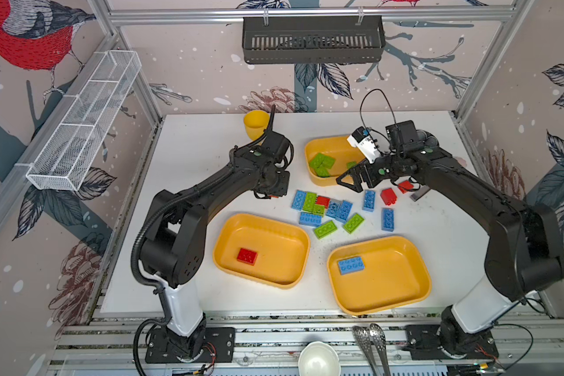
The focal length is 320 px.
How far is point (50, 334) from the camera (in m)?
0.75
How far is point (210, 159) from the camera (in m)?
1.13
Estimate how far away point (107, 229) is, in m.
0.98
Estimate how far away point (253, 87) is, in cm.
119.8
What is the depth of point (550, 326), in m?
0.78
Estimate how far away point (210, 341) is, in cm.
74.5
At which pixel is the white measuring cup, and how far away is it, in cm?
(320, 367), 70.8 cm
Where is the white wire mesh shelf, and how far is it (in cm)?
(61, 163), 71.2 cm
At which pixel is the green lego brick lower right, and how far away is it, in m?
(354, 220), 0.950 m
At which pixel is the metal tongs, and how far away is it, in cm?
(372, 338), 70.4 cm
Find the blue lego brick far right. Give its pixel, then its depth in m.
(387, 213), 0.956 m
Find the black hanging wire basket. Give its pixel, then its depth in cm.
(274, 40), 110.3 cm
